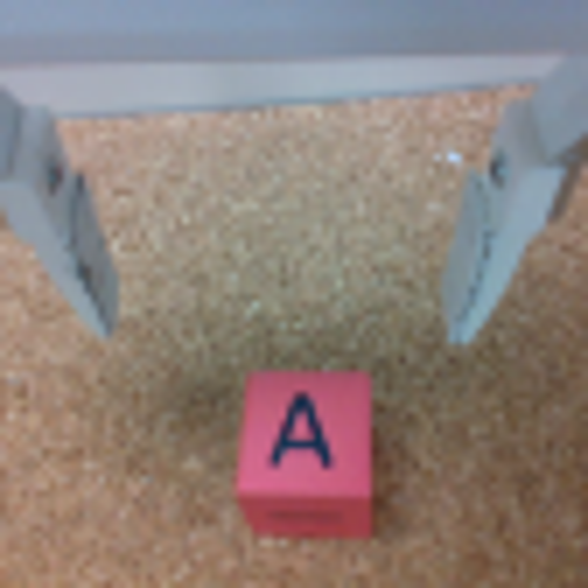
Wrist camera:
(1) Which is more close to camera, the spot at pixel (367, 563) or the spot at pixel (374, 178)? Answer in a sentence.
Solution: Pretty sure it's the spot at pixel (367, 563).
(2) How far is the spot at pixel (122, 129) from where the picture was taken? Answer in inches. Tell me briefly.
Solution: Depth: 12.8 inches.
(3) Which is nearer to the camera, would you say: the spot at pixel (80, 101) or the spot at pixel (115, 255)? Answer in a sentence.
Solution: The closer one is the spot at pixel (115, 255).
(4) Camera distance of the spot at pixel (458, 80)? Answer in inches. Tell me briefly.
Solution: Approximately 12.5 inches.
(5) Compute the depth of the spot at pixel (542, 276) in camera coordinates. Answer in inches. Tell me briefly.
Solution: 10.2 inches.
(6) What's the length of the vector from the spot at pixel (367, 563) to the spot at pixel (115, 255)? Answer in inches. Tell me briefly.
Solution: Best guess: 5.8 inches.
